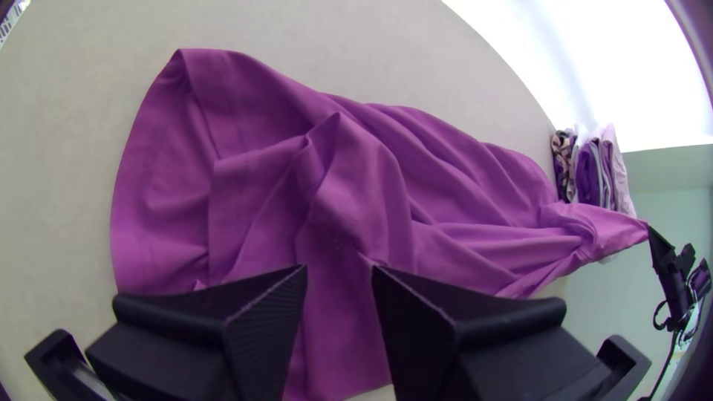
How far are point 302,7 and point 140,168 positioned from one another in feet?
0.55

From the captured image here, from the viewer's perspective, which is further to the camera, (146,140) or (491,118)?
(491,118)

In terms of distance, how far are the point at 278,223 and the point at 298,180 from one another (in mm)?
25

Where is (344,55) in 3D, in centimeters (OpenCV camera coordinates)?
(0.5, -11.6, 17.4)

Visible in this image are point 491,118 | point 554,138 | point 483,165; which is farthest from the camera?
point 554,138

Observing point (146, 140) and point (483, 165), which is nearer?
point (146, 140)

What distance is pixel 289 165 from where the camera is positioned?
0.428ft

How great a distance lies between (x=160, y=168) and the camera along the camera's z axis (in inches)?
4.35

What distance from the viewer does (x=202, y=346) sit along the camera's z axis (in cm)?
3.7

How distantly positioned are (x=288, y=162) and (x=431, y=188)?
0.12 meters

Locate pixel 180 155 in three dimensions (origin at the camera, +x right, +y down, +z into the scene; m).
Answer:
(-0.084, -0.026, 0.116)

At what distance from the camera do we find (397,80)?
0.20m

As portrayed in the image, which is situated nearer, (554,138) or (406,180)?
(406,180)

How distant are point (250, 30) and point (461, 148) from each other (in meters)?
0.20

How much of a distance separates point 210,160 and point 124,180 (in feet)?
0.18

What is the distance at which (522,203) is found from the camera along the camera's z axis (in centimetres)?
26.7

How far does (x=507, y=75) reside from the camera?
1.075 ft

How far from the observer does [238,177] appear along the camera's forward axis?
120 mm

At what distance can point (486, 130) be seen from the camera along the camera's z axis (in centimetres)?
26.3

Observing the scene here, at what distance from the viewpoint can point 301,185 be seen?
0.432 ft

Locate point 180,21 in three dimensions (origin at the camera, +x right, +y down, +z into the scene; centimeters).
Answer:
(-10.8, -12.6, 11.5)

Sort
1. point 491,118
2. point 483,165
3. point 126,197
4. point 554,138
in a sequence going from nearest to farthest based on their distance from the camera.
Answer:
point 126,197 < point 483,165 < point 491,118 < point 554,138

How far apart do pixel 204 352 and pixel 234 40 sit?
174mm
